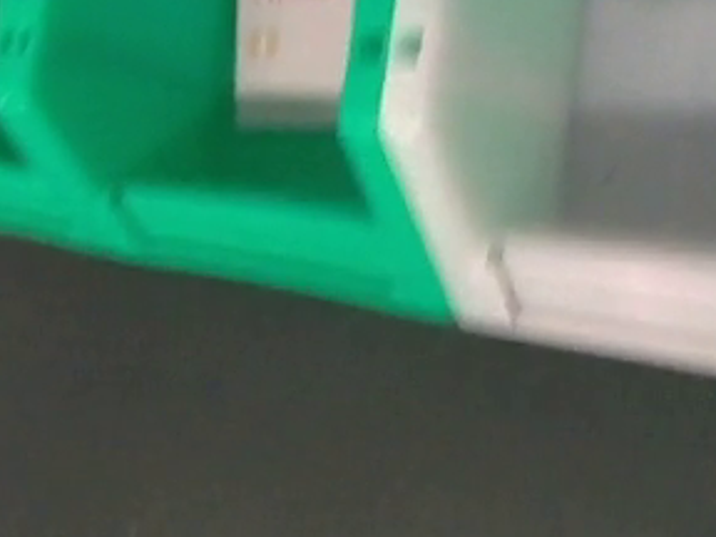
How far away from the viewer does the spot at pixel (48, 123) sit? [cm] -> 26.2 cm
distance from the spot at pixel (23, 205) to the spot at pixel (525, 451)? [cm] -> 17.7 cm
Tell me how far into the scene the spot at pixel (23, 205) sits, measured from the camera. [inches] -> 12.5 in
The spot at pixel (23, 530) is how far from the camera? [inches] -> 14.5 in
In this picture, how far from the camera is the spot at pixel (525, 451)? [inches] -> 10.3 in
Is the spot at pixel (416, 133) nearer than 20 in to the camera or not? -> Yes
